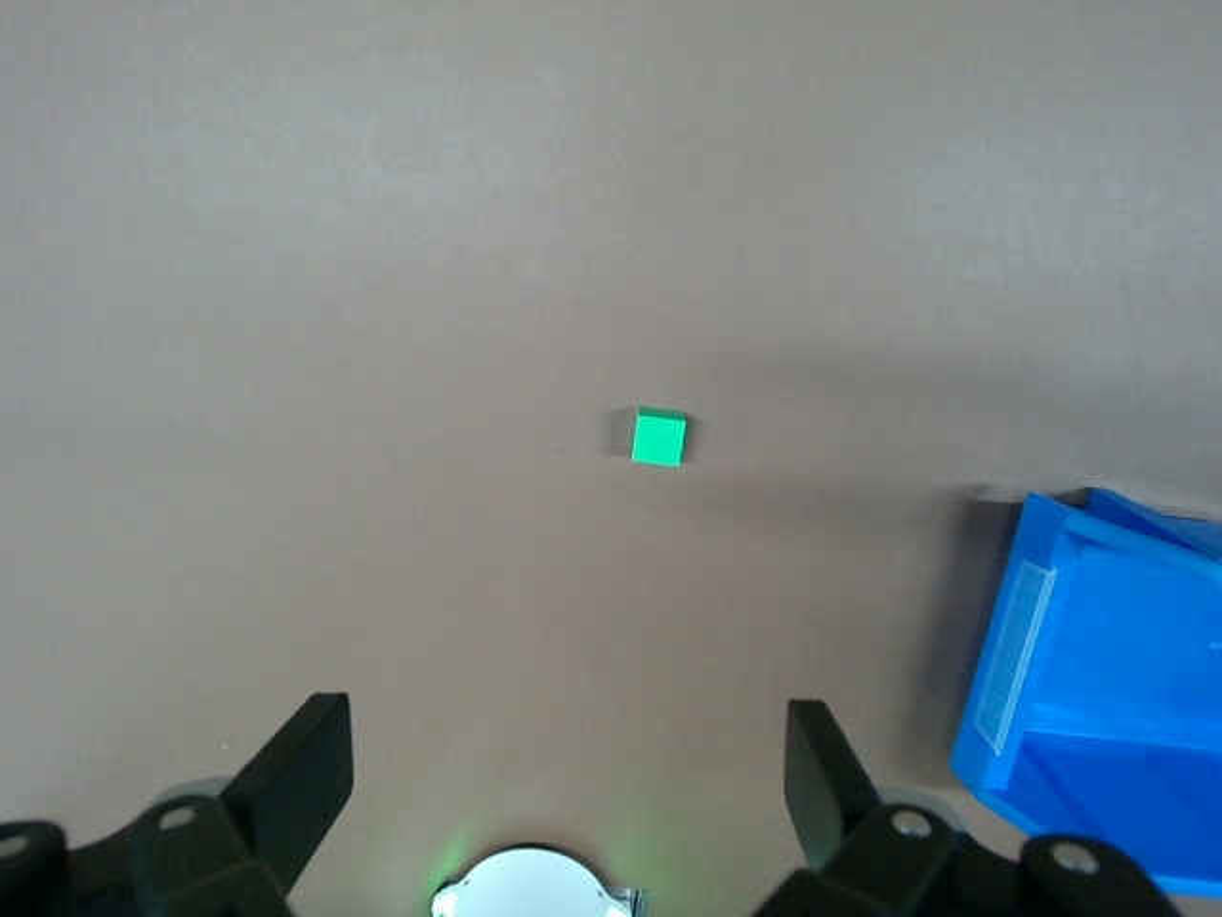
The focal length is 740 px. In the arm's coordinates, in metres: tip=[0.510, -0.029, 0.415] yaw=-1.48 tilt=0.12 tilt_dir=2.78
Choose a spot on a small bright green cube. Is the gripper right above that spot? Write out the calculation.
Small bright green cube: pixel (659, 428)
Spot straight below the gripper: (631, 445)
Gap right in the picture ≈ 0.021 m
Gap up in the picture ≈ 0.015 m
Picture right, in the arm's axes = (cos(yaw), sin(yaw)) = (cos(-1.48), sin(-1.48)) = (0.091, -0.996)
Picture up, in the arm's axes = (-sin(yaw), cos(yaw)) = (0.996, 0.091)
Move = gap right × picture right + gap up × picture up = 0.021 × (0.091, -0.996) + 0.015 × (0.996, 0.091) = (0.017, -0.020) m
Goal = tip + move = (0.510, -0.029) + (0.017, -0.020) = (0.527, -0.049) m
Distance to move = √(0.017² + (-0.020)²) = 0.026 m
Lined up (within 0.02 m)? 0.026 ≥ 0.02, so no
